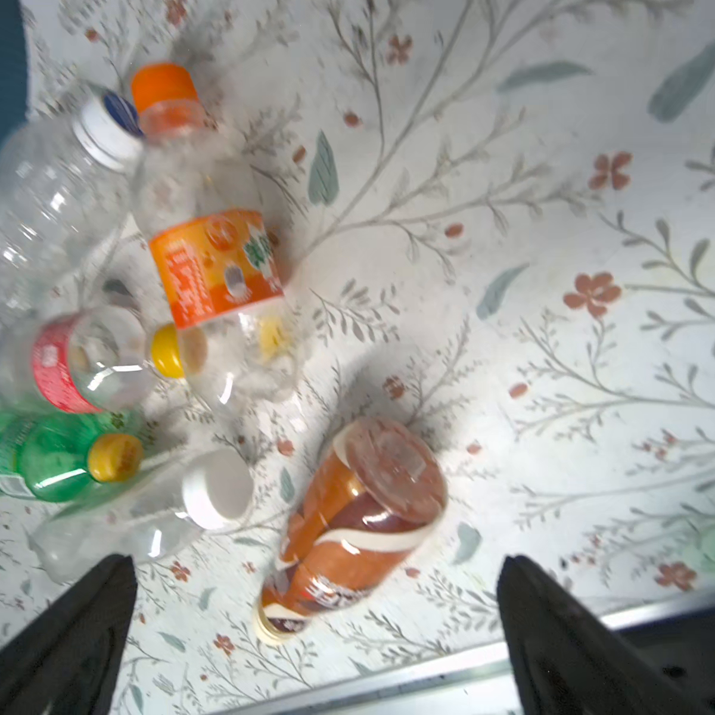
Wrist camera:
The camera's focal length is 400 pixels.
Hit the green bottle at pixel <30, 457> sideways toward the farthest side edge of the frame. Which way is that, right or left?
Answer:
Right.
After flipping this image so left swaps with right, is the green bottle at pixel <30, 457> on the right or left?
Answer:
Right.
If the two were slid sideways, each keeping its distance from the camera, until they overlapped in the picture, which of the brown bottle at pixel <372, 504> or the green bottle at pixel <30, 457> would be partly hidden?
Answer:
The green bottle.
